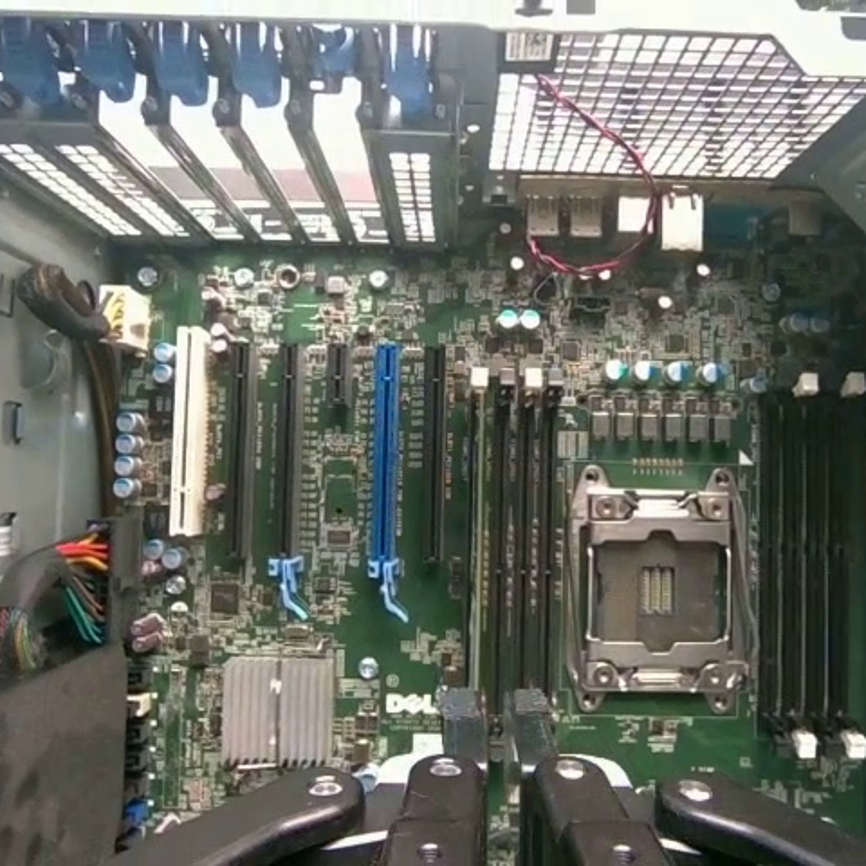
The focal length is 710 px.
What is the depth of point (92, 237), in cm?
29.3
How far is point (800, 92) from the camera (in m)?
0.21
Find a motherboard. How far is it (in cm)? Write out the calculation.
Position in the image: (421, 477)
Edges: (145, 521), (776, 521)
Apparent size = 776 − 145 = 631 px
Real size ≈ 26.8 cm
Distance from the camera = focal length × real size / apparent size = 710 × 26.8 / 631 = 30.2 cm
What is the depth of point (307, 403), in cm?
30.7
